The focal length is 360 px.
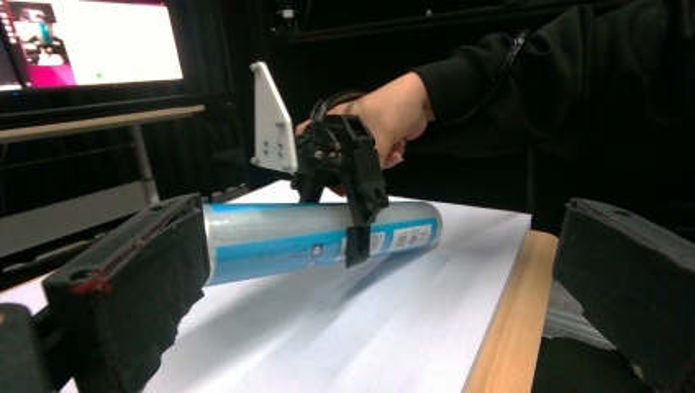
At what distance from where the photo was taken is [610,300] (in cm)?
7.7

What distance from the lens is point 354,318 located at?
13.44 inches

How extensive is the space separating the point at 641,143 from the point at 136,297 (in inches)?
16.94

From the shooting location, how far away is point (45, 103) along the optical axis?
157.5 centimetres

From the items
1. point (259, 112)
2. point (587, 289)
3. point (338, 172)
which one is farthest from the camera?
point (338, 172)

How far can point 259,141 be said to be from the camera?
28.9 centimetres

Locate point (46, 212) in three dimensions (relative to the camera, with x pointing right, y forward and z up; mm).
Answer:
(-1343, 1574, -68)

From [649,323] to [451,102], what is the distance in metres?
0.31

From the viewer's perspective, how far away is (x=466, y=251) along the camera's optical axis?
1.467ft

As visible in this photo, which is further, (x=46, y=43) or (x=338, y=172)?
(x=46, y=43)

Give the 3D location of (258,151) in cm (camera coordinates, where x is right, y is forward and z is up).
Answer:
(-7.4, 29.4, 3.8)

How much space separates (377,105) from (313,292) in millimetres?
207

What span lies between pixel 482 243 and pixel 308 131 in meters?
0.29

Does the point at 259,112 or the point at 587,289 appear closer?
the point at 587,289

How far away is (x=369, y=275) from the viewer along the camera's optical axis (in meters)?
0.41

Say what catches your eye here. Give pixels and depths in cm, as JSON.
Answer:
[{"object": "can", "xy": [271, 238], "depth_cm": 26.9}]

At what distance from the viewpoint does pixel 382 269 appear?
0.42 m

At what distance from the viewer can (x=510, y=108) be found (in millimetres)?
346
